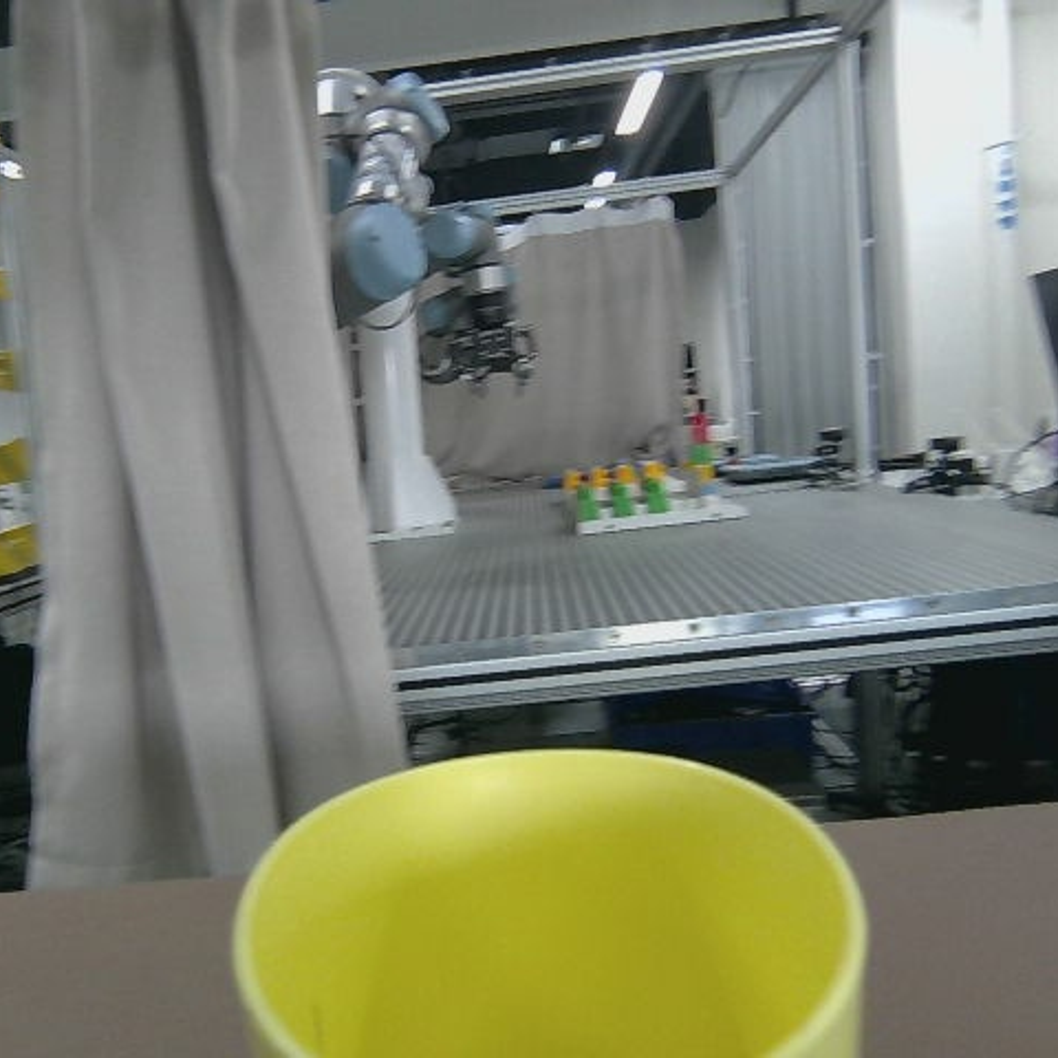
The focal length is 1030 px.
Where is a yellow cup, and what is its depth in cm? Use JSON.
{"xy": [556, 902], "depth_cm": 15.6}
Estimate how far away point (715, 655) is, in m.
1.051
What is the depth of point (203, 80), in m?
0.970
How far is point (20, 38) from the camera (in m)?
0.974
